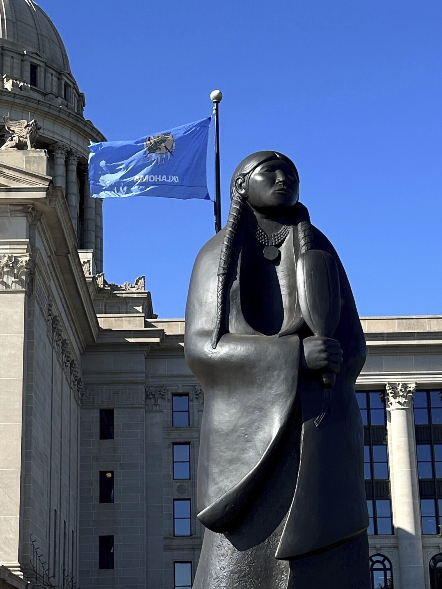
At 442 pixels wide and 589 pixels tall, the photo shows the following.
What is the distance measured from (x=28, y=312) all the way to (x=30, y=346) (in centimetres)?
131

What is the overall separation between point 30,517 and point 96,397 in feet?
71.8

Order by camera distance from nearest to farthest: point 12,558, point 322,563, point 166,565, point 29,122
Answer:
point 322,563 < point 12,558 < point 29,122 < point 166,565

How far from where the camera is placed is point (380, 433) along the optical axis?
209 feet

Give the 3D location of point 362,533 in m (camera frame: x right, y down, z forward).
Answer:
(1.04, 1.76, 8.41)

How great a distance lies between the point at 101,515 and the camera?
61845mm

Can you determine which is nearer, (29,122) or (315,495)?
(315,495)

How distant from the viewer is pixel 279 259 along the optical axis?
9.11 metres

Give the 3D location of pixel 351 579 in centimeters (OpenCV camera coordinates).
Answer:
(94, 203, 815)

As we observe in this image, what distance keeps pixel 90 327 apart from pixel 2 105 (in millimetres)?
24454

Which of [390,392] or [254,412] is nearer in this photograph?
[254,412]

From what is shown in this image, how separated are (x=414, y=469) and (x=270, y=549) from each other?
56220 mm

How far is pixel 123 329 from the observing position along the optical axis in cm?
6454

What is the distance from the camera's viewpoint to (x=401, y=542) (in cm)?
6170

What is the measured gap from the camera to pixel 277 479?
8179mm

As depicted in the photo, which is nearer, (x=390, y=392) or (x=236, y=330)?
(x=236, y=330)

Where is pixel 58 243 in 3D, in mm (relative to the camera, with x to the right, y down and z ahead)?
(-7002, -2185, 49550)

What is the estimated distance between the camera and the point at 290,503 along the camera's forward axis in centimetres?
812

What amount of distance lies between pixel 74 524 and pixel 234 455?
52.2 meters

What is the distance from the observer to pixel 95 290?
71.7 metres

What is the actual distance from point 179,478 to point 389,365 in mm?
13412

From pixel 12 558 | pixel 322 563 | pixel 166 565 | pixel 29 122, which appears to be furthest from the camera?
pixel 166 565

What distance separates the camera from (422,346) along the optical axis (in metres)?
64.6
